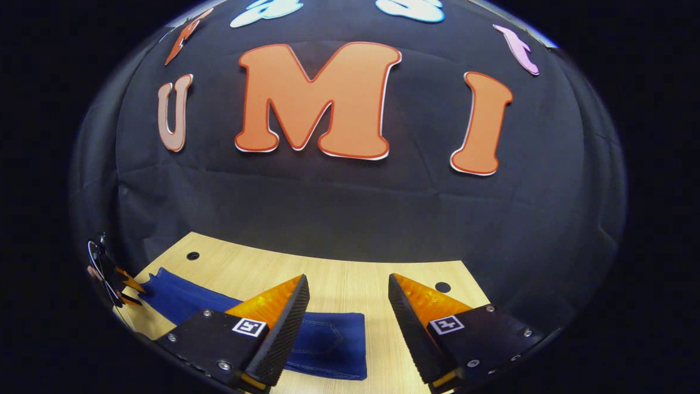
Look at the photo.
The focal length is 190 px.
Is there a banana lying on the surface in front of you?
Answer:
No, I don't see a banana there.
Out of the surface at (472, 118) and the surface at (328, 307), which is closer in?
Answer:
The surface at (472, 118).
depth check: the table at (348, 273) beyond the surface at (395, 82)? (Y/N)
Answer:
Y.
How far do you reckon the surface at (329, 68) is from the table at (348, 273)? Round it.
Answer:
66 cm.
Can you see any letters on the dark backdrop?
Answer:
Yes, several large letters.
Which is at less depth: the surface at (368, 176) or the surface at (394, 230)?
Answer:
The surface at (368, 176).
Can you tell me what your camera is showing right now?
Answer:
My two gripper fingers are over a pale wooden table with dark blue fabric on it, in front of a black backdrop decorated with colourful letters, including a big orange U, M and I.
